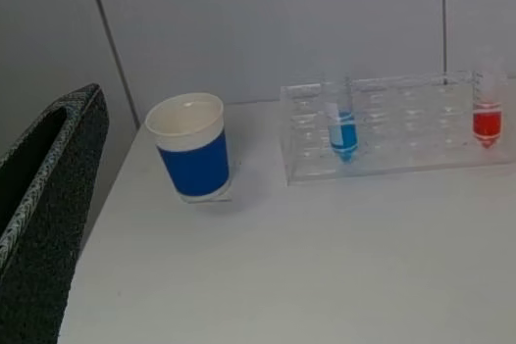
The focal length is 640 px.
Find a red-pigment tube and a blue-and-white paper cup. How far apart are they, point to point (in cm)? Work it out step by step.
Red-pigment tube: pixel (488, 122), depth ≈ 63.1 cm
Blue-and-white paper cup: pixel (192, 148), depth ≈ 62.5 cm
Offset in the image plane ≈ 29.4 cm
Depth offset = 63.1 - 62.5 = 0.6 cm
Distance = sqrt(offset in the image plane^2 + depth offset^2) = sqrt(29.4^2 + 0.6^2) = 29.4 cm
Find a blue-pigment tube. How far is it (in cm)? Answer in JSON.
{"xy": [341, 133], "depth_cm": 66.3}
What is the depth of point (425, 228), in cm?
59.1
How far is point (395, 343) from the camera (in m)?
0.49
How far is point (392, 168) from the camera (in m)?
0.68
